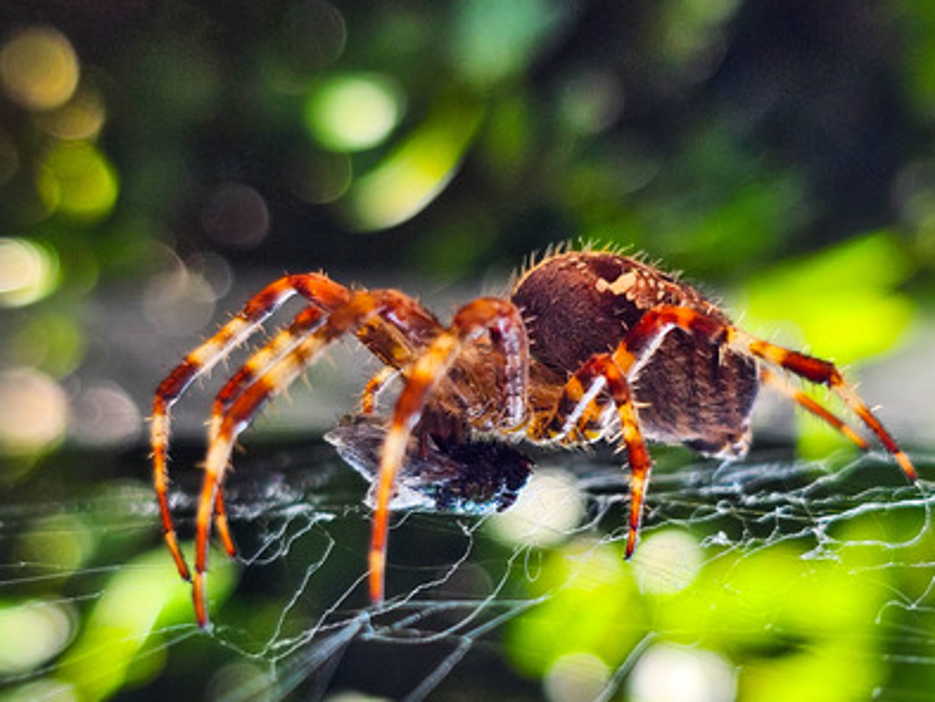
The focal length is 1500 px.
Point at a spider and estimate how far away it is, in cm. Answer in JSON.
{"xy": [501, 385], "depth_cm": 7.1}
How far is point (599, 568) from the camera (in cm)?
6.2
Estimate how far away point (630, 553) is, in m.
0.063
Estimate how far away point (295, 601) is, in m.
0.059
